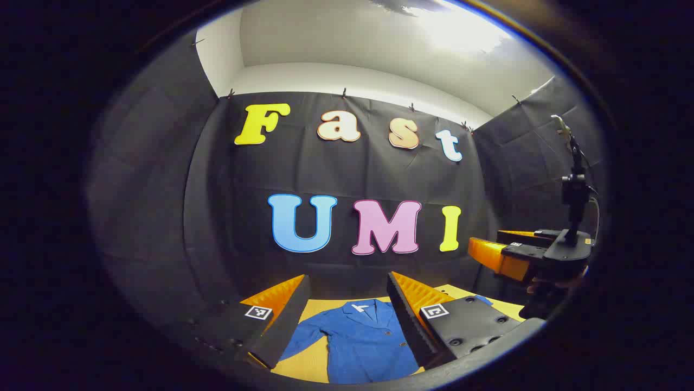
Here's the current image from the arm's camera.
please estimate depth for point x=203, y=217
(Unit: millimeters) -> It's roughly 639 mm from the lens.
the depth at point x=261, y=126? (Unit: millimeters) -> About 774 mm from the camera.
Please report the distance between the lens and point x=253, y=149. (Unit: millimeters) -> It's roughly 769 mm from the lens.
